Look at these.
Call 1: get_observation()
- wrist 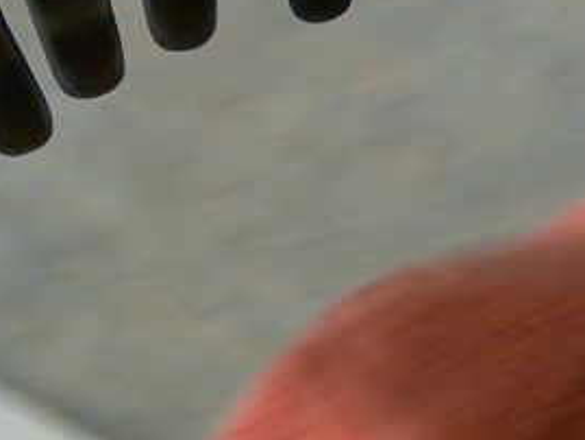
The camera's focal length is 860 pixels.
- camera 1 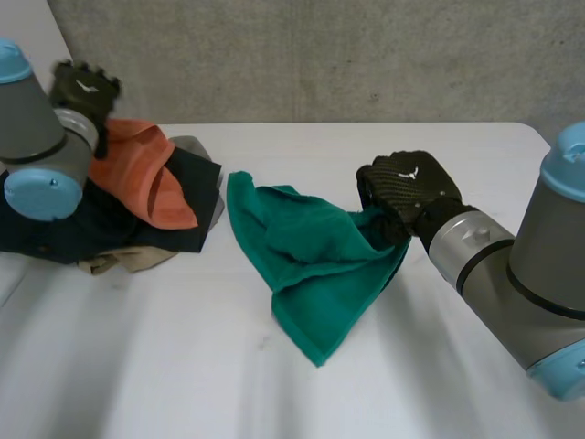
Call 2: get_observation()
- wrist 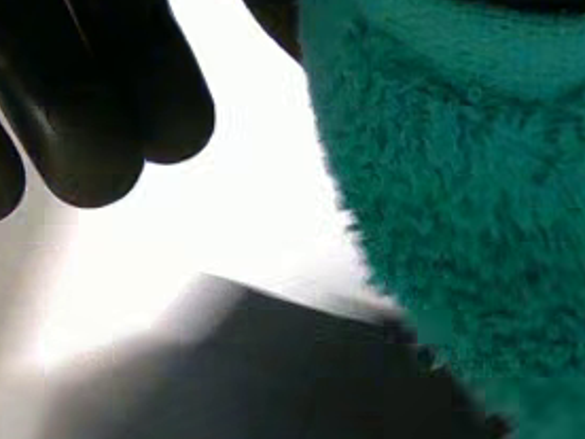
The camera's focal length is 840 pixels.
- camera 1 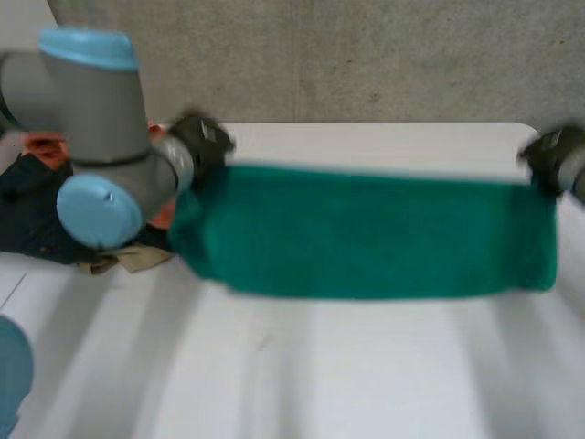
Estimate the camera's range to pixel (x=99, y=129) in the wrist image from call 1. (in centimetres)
Roughly 52.4 cm.
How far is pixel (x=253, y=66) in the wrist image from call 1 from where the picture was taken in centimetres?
Roughly 52.1 cm.
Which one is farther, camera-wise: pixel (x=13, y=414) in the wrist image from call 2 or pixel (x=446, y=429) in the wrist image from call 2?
Pixel (x=13, y=414) in the wrist image from call 2.
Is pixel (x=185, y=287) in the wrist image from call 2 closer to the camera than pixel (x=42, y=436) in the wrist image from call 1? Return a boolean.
True
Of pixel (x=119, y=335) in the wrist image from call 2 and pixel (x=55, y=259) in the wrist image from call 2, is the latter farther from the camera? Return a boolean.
True
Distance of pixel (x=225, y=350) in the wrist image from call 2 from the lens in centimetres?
Roughly 31.5 cm.
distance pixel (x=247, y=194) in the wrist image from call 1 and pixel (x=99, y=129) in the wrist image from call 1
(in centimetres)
Roughly 9.4 cm.
